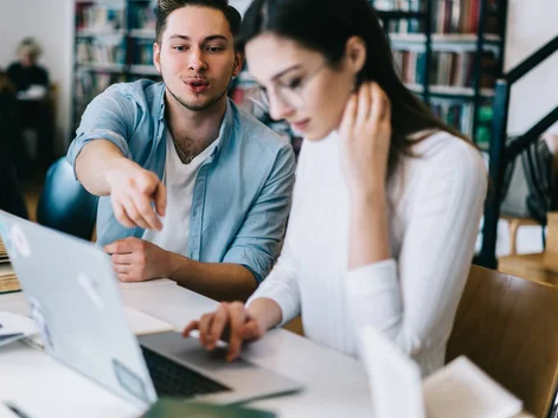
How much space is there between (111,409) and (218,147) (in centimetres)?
100

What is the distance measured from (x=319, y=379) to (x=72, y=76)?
25.9ft

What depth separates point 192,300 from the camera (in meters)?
1.54

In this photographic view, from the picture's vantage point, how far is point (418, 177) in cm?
122

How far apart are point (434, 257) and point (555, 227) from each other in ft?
9.23

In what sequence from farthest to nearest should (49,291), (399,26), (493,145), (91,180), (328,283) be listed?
1. (399,26)
2. (493,145)
3. (91,180)
4. (328,283)
5. (49,291)

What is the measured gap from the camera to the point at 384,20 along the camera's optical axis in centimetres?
443

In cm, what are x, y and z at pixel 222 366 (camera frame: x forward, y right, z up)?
(115, -8, -21)

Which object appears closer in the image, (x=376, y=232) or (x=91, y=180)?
(x=376, y=232)

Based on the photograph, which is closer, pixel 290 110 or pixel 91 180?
pixel 290 110

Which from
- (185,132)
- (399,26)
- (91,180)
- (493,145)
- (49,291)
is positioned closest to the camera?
(49,291)

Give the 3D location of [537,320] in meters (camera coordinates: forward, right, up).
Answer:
(1.34, 0.40, -0.17)

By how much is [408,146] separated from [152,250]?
0.63 meters

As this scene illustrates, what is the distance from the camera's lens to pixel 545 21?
4982mm

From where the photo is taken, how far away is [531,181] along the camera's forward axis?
4.37 metres

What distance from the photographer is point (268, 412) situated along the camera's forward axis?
2.51ft

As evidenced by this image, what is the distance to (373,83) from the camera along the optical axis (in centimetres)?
121

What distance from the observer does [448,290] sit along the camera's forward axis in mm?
1180

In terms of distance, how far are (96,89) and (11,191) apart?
5.79m

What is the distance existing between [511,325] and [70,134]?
7.78 metres

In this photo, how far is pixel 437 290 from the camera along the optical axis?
1.17 metres

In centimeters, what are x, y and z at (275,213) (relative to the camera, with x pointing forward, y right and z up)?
(198, -1, -1)
